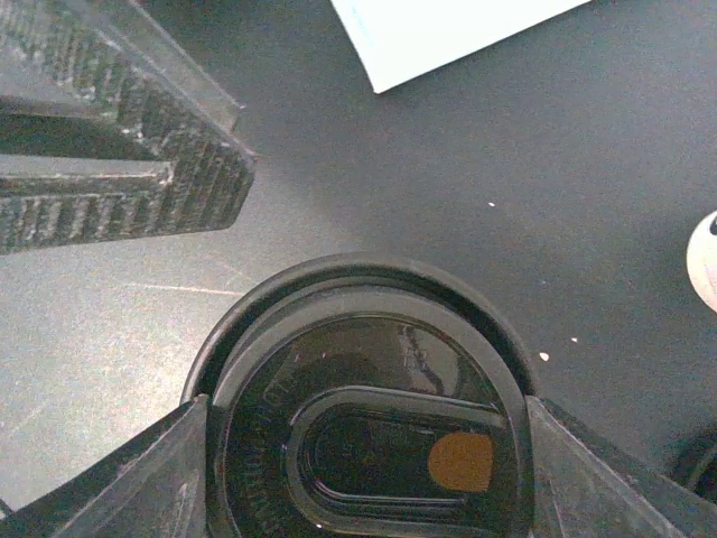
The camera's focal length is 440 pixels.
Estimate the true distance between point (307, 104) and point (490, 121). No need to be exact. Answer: Approximately 10 cm
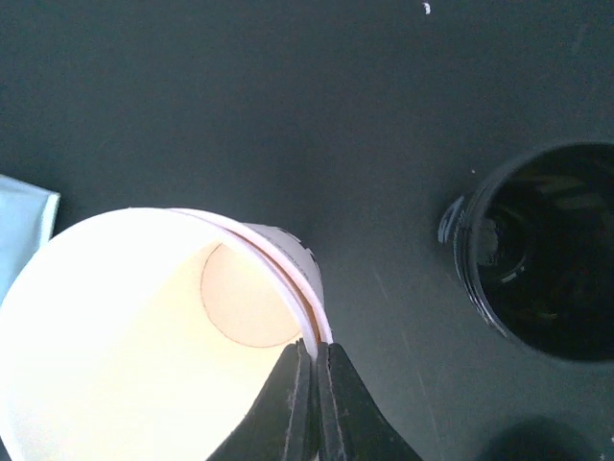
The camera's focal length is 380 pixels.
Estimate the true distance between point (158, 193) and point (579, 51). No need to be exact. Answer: Approximately 29 cm
